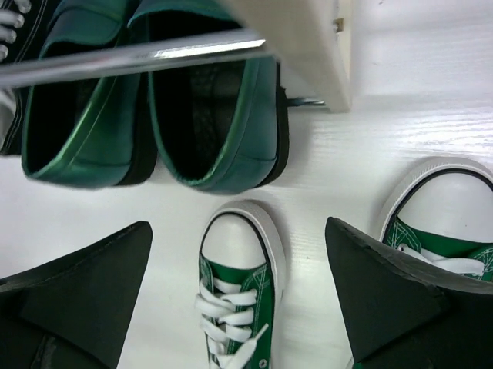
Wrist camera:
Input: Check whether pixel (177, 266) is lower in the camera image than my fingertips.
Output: Yes.
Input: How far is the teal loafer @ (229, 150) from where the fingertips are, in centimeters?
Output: I'd put it at 4.9 cm.
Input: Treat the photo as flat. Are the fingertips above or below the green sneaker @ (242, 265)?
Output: The fingertips appear above the green sneaker @ (242, 265) in the photo.
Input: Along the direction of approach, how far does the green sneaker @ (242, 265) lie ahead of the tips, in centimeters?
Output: 4.2 cm or so.
